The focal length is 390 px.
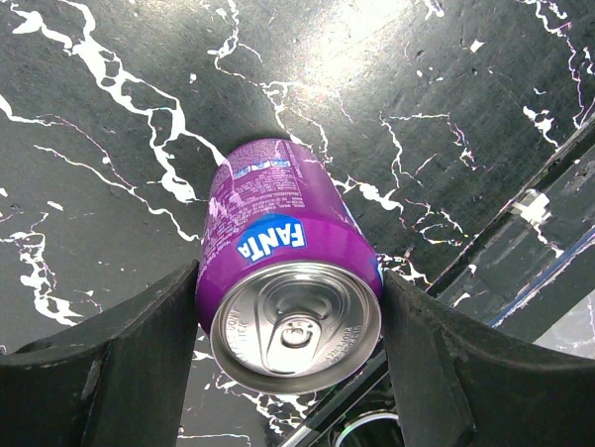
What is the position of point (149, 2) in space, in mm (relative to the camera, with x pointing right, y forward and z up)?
(-65, 171, 98)

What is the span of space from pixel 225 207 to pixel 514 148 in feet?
0.64

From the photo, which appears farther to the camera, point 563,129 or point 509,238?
point 509,238

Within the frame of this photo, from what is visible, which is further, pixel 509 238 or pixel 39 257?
pixel 509 238

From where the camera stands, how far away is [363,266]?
0.12 m

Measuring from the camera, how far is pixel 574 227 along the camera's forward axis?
0.29m

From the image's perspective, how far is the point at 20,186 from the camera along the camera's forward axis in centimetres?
19.2

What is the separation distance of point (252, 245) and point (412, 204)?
0.522 ft

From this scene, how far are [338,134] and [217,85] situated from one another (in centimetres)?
6.9

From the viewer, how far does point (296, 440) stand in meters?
0.33

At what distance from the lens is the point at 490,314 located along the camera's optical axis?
31.0 centimetres

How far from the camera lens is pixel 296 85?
0.655 feet

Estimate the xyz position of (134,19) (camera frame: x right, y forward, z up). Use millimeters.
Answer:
(-73, 172, 91)

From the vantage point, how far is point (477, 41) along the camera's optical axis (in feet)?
0.69

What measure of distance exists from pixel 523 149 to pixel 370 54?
121 millimetres

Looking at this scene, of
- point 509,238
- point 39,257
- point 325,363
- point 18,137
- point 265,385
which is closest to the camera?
point 325,363

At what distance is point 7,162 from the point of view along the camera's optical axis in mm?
186

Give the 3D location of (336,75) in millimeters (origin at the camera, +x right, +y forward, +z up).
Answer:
(20, 201, 76)

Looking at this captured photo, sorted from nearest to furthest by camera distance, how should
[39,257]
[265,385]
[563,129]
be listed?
[265,385]
[39,257]
[563,129]

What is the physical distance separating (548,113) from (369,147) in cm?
11.7

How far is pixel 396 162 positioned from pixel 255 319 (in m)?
0.17

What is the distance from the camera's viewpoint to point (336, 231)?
0.12 m
